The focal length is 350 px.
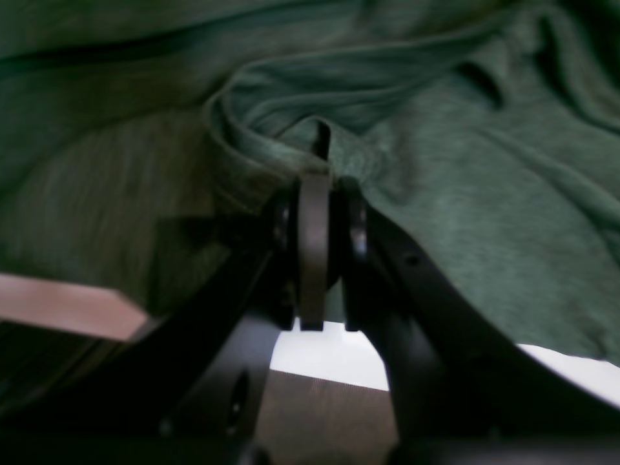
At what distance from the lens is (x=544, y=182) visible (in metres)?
0.138

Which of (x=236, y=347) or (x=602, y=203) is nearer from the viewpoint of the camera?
(x=236, y=347)

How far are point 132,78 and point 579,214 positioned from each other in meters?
0.180

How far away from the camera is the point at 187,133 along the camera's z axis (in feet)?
0.428

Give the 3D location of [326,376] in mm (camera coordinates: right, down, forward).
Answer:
(8, 69, 169)

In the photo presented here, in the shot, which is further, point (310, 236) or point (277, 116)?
point (277, 116)

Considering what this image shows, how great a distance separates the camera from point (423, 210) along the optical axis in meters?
0.137

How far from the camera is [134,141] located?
0.131 meters

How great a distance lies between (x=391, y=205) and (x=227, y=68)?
0.077 meters

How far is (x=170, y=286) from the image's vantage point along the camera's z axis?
141 mm

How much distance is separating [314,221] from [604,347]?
0.152m

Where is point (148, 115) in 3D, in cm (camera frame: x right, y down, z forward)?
(-5.7, -4.2, 12.9)

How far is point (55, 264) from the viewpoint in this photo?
0.450ft

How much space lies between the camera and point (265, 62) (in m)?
0.121

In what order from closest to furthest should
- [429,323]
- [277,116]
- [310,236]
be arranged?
[429,323]
[310,236]
[277,116]

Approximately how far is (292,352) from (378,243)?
0.096 m

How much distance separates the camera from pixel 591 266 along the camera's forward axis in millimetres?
147

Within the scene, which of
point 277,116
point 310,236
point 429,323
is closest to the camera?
point 429,323

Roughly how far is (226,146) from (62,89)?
59 millimetres

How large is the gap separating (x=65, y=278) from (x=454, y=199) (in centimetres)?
15.3

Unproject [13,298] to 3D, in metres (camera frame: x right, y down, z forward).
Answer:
(-0.114, 0.025, 0.141)

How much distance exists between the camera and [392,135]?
134 mm
